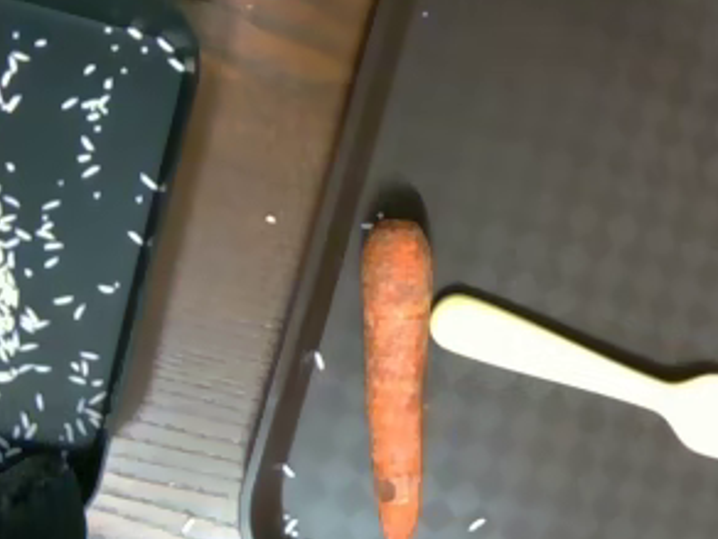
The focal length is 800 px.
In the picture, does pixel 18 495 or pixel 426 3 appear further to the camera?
pixel 426 3

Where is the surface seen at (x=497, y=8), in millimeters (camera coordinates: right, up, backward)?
(56, 105, -311)

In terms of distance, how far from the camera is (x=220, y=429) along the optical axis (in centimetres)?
31.9

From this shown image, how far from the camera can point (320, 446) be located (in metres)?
0.32

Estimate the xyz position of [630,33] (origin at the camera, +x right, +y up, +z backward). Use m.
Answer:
(0.113, 0.098, -0.318)

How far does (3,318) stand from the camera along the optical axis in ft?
0.99

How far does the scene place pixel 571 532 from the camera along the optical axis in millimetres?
335

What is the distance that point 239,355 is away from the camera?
317mm

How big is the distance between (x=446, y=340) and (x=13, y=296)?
0.530 ft

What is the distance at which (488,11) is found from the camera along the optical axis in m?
0.31

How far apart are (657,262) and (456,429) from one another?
10.9 cm

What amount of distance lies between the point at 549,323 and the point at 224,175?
0.468ft

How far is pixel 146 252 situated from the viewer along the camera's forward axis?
1.003ft

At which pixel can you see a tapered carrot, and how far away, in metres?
(397, 372), 0.298 metres

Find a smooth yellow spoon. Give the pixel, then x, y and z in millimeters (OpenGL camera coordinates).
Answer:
(603, 380), at (102, -46, -328)

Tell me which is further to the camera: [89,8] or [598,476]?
[598,476]

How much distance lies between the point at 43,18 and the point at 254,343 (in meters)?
0.14

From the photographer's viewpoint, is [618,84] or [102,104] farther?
[618,84]

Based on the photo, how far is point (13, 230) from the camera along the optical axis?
11.78 inches
